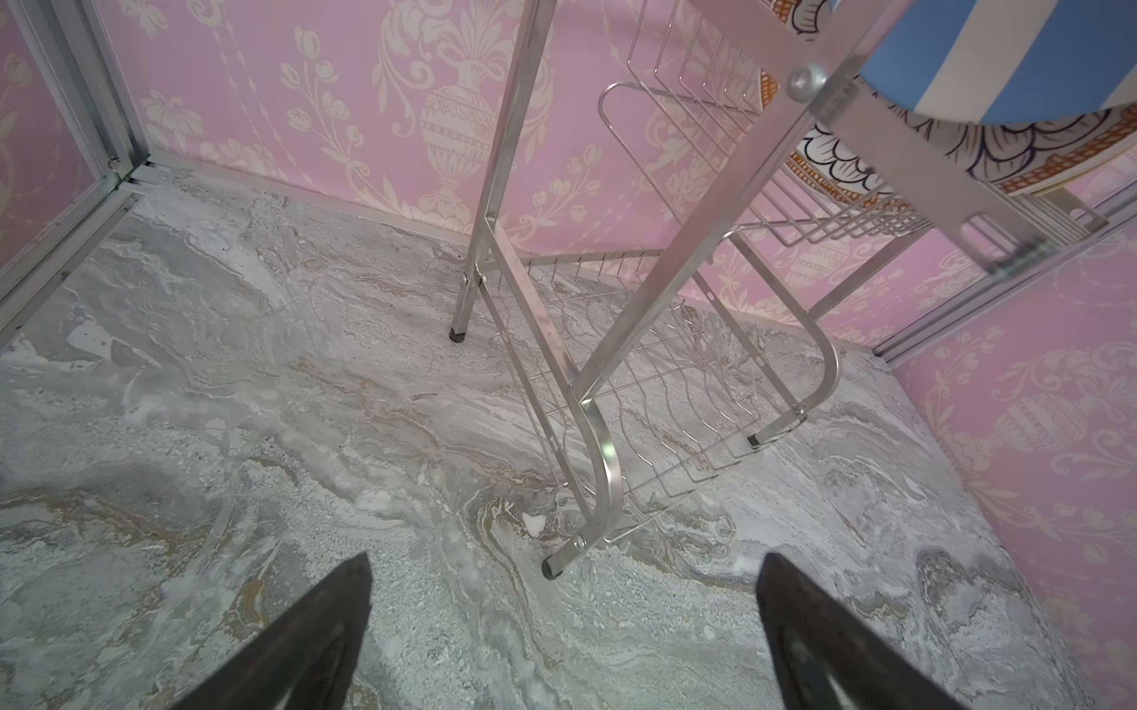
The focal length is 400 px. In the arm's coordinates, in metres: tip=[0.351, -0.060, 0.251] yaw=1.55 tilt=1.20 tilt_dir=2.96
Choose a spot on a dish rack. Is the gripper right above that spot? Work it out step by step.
Dish rack: pixel (653, 388)
Spot straight below the gripper: (420, 662)
Offset right in the image ≈ 0.223 m
Offset up in the image ≈ 0.259 m
Image right, in the arm's axes = (cos(yaw), sin(yaw)) = (cos(1.55), sin(1.55)) = (0.021, 1.000)
Image up, in the arm's axes = (-sin(yaw), cos(yaw)) = (-1.000, 0.021)
Move = offset right · image right + offset up · image up = 0.223 · (0.021, 1.000) + 0.259 · (-1.000, 0.021) = (-0.254, 0.228) m
Goal = tip + move = (0.351, -0.060) + (-0.254, 0.228) = (0.097, 0.168) m
Length of the move = √((-0.254)² + 0.228²) = 0.341 m
Lined up (within 0.02 m)? 0.341 ≥ 0.02, so no
